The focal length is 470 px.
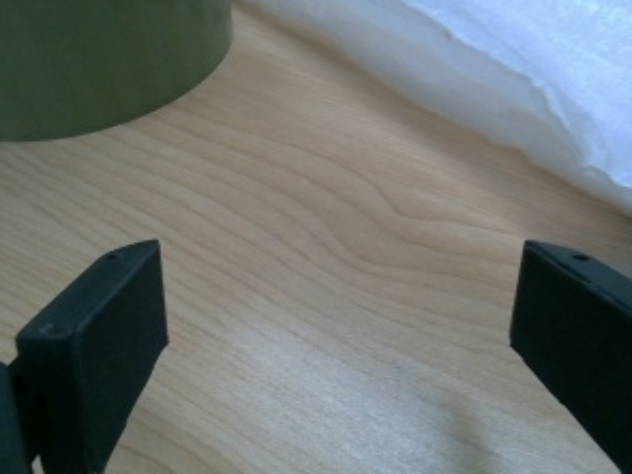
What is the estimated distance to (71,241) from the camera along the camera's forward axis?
162 mm

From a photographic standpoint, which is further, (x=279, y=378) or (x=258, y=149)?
(x=258, y=149)

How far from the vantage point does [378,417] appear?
0.121 metres

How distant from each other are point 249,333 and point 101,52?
5.06 inches

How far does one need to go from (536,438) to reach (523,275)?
0.049 meters

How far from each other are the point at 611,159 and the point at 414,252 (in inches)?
3.37

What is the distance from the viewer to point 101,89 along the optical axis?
0.192 m

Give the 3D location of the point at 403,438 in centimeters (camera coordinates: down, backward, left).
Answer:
(5.1, -11.8, -2.2)

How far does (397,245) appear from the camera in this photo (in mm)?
158

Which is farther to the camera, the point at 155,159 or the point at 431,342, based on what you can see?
the point at 155,159

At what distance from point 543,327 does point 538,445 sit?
4.4 cm

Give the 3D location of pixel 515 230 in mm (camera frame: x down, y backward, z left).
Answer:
(-2, -161, -68)

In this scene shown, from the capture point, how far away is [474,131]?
19.5 cm

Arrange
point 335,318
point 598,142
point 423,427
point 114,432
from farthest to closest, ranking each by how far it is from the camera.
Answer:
point 598,142 > point 335,318 > point 423,427 > point 114,432

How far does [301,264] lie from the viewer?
0.503ft

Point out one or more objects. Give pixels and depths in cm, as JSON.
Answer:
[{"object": "bucket", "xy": [46, 48], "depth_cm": 17.0}, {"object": "white bag", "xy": [575, 80], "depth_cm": 21.6}]

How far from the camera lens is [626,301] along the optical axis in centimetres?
7.4

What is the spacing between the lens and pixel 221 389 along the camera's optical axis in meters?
0.127
